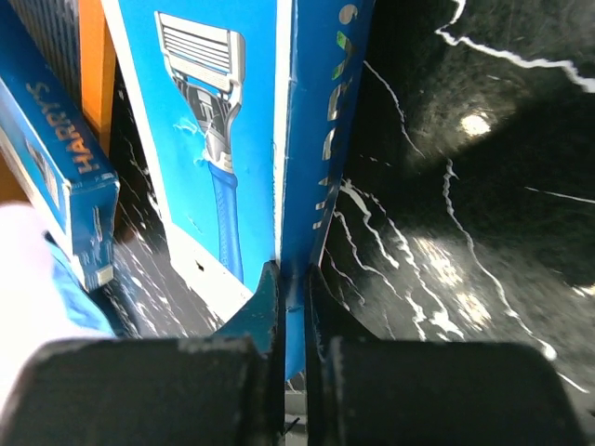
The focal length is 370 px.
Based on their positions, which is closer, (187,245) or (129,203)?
(187,245)

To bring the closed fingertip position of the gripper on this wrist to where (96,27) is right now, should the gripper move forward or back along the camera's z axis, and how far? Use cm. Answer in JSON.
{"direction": "forward", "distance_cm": 3.8}

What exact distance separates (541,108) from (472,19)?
0.097 ft

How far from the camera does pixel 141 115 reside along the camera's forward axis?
171 mm

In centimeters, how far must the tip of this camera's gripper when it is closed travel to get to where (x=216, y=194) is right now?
4.8

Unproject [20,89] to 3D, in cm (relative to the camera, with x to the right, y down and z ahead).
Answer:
(-18.6, -9.1, 23.9)

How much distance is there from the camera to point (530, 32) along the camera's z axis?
0.290 feet

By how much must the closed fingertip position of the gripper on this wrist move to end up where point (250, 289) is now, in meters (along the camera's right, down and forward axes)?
(-0.022, 0.010, 0.021)

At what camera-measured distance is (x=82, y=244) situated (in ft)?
0.965

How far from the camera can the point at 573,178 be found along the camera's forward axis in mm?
96

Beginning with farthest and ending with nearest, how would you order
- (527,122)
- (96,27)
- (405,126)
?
(96,27)
(405,126)
(527,122)

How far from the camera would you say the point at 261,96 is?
0.335 ft

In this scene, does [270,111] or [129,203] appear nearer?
[270,111]

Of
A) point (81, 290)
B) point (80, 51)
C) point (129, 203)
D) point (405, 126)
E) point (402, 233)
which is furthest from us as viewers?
point (81, 290)

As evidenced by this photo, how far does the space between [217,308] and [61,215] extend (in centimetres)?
16.5

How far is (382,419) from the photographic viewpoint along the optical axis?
33mm

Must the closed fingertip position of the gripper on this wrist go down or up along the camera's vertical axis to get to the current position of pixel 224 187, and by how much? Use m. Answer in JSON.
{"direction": "up", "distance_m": 0.035}

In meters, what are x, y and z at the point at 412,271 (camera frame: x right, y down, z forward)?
(0.045, 0.018, 0.148)

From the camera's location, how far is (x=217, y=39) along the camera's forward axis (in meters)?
0.107

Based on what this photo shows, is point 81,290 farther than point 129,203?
Yes

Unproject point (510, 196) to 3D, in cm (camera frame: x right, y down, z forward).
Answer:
(6.3, -0.9, 10.9)

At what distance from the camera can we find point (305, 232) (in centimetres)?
12.3

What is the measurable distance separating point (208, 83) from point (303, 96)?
46mm

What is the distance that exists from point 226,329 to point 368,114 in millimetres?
88

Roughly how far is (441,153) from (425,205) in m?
0.021

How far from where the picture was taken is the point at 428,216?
5.17 inches
